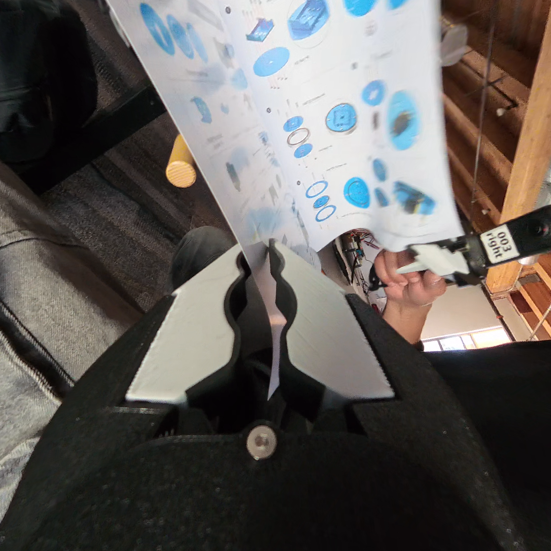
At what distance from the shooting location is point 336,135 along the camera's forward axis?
201 mm

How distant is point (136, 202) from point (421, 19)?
43.57 inches

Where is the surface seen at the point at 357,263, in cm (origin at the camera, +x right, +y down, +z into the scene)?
(20.8, -3.5, 70.8)

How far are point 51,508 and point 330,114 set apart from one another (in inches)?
8.98

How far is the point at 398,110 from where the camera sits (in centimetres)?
18.3

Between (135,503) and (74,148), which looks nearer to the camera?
(135,503)

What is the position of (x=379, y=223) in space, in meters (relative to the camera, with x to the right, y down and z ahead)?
(0.091, -0.047, 0.241)

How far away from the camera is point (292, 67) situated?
0.178m

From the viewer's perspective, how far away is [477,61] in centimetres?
438.5

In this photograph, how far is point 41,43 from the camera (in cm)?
37.0

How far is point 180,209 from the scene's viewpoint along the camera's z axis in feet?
4.247

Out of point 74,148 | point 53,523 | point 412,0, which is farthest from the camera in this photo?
point 74,148

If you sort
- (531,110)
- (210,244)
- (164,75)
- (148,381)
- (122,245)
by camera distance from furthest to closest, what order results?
(531,110)
(122,245)
(210,244)
(164,75)
(148,381)

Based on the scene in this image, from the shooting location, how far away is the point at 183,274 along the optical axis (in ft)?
1.411

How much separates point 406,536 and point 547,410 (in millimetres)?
309

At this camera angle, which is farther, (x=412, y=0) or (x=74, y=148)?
(x=74, y=148)

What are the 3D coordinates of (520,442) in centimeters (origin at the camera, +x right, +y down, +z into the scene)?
(19.7, 13.4, 23.2)

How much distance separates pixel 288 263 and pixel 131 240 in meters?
1.023

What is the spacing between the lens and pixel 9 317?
167mm

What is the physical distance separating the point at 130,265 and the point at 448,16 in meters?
5.640

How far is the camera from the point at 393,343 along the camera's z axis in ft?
0.259

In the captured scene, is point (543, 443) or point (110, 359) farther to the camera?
point (543, 443)

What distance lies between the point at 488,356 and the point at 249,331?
28.7 cm
